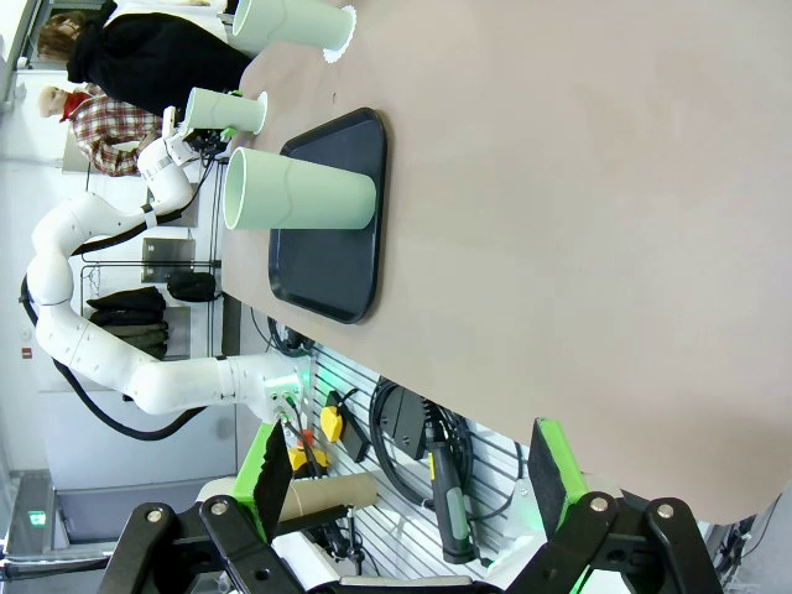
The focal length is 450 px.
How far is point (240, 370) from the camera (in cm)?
95.9
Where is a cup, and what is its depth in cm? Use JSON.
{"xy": [274, 191], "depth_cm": 42.1}
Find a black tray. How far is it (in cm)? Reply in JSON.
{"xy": [323, 269], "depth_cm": 61.4}
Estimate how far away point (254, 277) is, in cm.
87.3
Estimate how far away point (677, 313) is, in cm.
24.0
